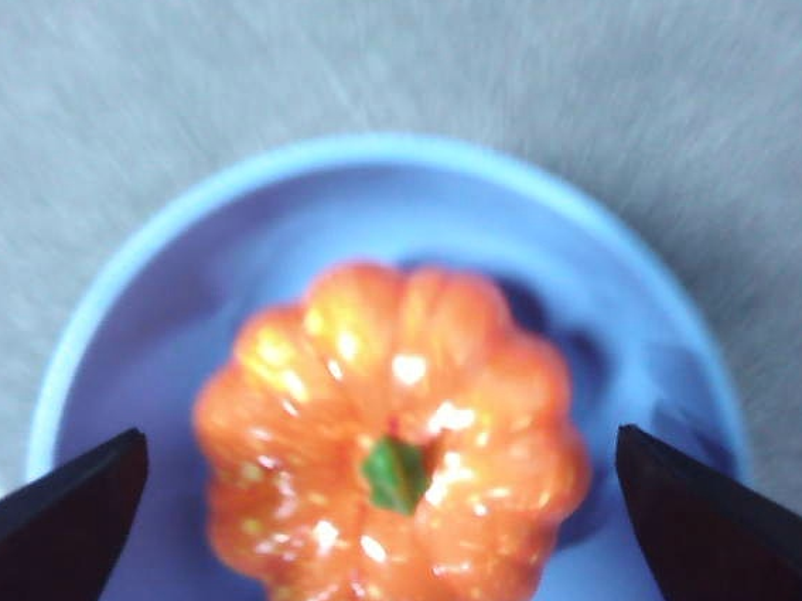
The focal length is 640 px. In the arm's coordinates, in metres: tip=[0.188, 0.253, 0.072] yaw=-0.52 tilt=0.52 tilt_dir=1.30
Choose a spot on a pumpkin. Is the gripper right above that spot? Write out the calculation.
Pumpkin: at (396, 446)
Where the gripper would land: (385, 448)
Offset right in the picture: about 0.003 m
Offset up in the picture: about 0.002 m
Picture right, in the arm's axes = (cos(yaw), sin(yaw)) = (cos(-0.52), sin(-0.52)) = (0.868, -0.497)
Picture up, in the arm's axes = (-sin(yaw), cos(yaw)) = (0.497, 0.868)
Move = offset right * picture right + offset up * picture up = 0.003 * (0.868, -0.497) + 0.002 * (0.497, 0.868) = (0.004, 0.000) m
Goal = tip + move = (0.188, 0.253) + (0.004, 0.000) = (0.192, 0.253) m
Length of the move = sqrt(0.004^2 + 0.000^2) = 0.004 m
Lined up (within 0.02 m)? 0.004 < 0.02, so yes
